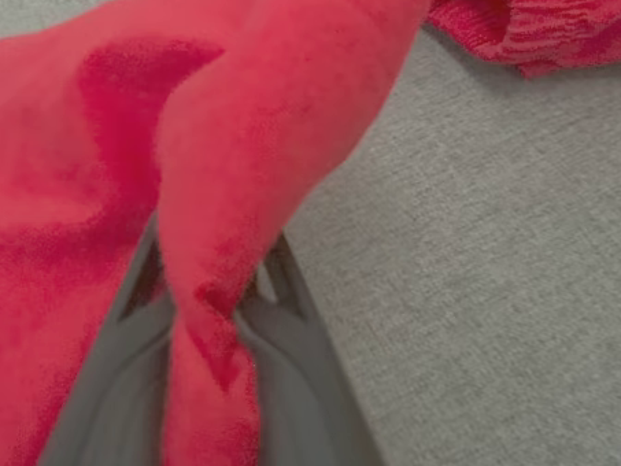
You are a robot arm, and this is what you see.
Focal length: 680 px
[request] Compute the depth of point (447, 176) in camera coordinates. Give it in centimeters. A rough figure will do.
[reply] 18 cm
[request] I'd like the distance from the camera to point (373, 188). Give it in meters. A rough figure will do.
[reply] 0.18 m
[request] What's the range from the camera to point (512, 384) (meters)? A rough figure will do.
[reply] 0.14 m
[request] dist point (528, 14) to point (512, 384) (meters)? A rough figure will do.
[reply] 0.09 m
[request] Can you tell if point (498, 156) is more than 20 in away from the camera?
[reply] No
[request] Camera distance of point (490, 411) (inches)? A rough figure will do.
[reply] 6 in
